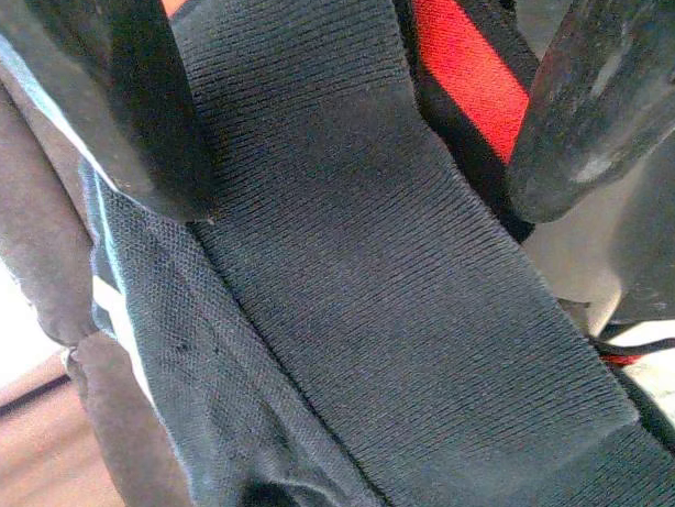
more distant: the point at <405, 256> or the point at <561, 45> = The point at <405, 256>.
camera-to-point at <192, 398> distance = 10.6 centimetres.
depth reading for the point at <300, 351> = 10.2 centimetres.
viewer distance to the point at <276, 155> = 9.8 centimetres.
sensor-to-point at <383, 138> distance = 9.8 centimetres.
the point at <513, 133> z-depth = 9.2 centimetres.
